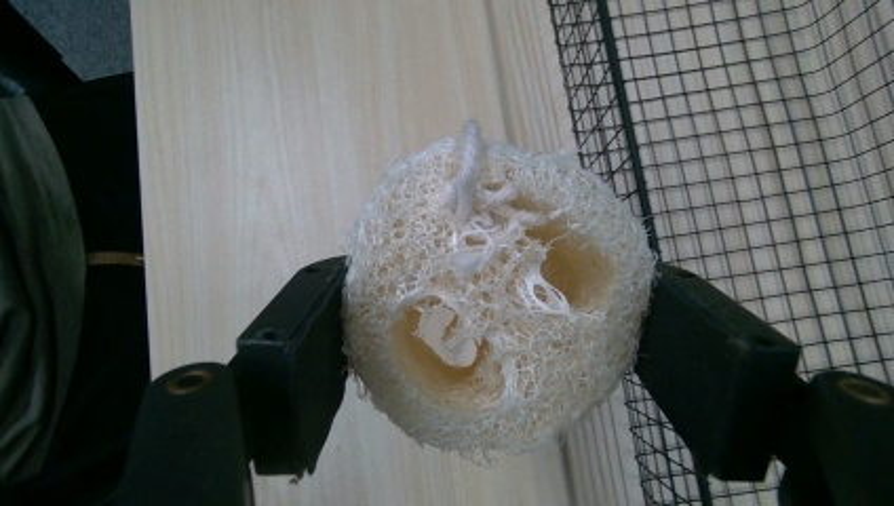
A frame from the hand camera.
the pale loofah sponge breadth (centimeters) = 5
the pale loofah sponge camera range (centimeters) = 7
